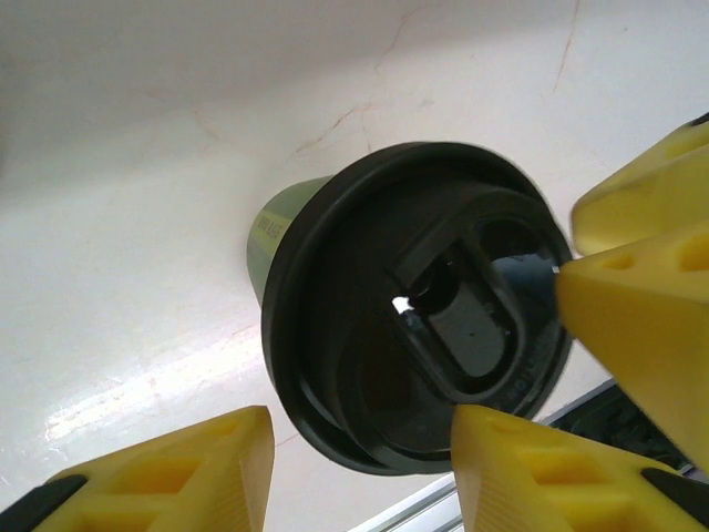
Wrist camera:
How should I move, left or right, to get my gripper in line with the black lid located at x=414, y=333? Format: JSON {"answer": "right"}
